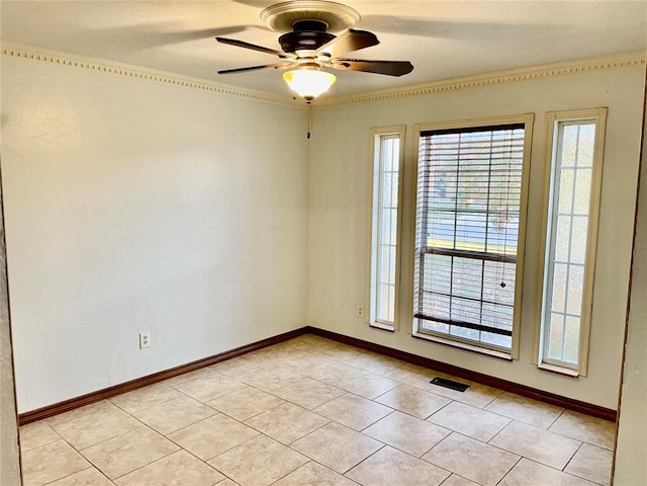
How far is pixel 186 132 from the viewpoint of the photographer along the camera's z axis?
3795 mm

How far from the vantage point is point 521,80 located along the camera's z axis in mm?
3430

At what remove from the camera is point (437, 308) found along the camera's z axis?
4.09m

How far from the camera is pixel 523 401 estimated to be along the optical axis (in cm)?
351

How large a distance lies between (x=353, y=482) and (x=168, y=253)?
2237mm

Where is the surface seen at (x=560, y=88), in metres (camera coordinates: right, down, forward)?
(1.65, -1.07, 3.26)

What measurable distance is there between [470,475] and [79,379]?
8.75 ft

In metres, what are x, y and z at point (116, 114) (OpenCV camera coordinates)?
(-1.49, -0.92, 3.37)

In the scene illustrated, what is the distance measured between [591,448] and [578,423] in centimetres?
30

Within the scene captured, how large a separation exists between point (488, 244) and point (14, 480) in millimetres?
3558

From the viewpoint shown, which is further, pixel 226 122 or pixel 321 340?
pixel 321 340

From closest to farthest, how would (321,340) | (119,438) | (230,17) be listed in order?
(230,17) → (119,438) → (321,340)

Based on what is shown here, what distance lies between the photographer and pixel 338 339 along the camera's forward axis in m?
4.80

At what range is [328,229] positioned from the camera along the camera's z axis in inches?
189

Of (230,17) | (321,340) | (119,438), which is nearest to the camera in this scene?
(230,17)

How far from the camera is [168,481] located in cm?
251

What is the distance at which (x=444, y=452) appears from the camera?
2.83m

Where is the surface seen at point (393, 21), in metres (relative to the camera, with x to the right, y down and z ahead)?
(0.36, -1.14, 2.42)

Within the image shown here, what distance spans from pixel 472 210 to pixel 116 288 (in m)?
2.83

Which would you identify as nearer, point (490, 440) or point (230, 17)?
point (230, 17)

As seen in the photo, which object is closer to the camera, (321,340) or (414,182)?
(414,182)

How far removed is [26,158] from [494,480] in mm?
3392

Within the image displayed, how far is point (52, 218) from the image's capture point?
123 inches
